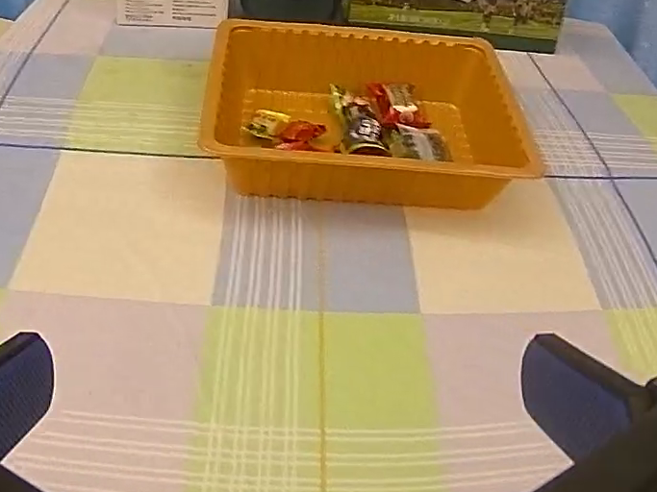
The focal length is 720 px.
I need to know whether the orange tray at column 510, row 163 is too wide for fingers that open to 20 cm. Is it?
yes
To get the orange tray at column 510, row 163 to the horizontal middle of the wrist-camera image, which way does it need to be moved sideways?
left
